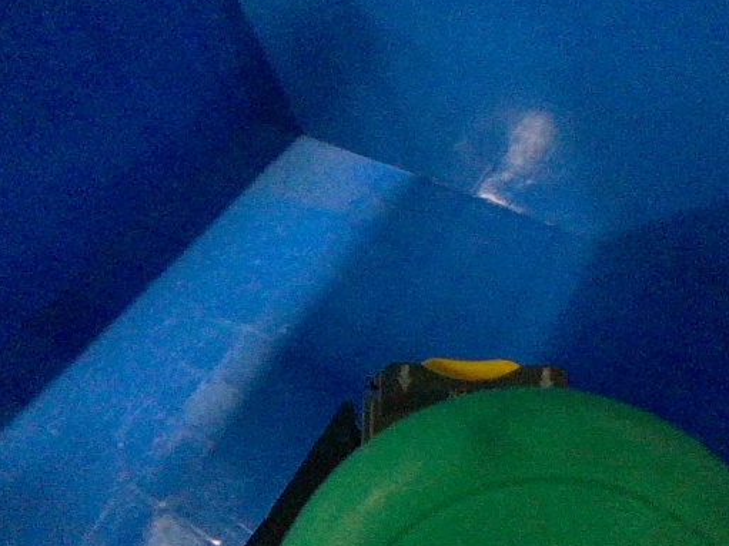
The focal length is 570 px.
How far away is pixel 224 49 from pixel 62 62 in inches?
4.34

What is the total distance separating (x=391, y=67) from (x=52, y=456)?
0.287 m

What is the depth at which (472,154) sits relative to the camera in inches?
13.97

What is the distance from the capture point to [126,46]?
339mm

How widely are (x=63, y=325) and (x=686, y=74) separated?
36.1 centimetres

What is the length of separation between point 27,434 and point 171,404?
78 millimetres

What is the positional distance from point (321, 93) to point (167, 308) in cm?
17.6

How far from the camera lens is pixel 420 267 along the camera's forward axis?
1.129 feet

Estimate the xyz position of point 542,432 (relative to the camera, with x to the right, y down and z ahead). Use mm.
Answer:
(22, 20, 71)

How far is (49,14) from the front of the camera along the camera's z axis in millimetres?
301

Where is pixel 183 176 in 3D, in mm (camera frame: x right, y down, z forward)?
(-127, -68, 411)

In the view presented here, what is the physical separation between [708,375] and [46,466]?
341 millimetres

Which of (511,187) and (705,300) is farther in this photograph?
(511,187)

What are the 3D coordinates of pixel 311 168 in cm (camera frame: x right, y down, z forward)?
(-3.7, -7.3, 40.7)

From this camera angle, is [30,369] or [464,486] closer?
[464,486]

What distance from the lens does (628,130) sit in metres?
0.282

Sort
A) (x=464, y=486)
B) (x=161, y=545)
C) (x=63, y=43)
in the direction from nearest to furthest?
1. (x=464, y=486)
2. (x=161, y=545)
3. (x=63, y=43)

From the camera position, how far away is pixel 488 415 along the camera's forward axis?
75 millimetres

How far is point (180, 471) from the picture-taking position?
291 millimetres

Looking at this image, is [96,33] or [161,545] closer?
[161,545]

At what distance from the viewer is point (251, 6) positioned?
37.8 cm

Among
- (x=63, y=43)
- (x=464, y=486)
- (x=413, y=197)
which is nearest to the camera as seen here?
(x=464, y=486)

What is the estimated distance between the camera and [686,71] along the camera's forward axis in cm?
24.7
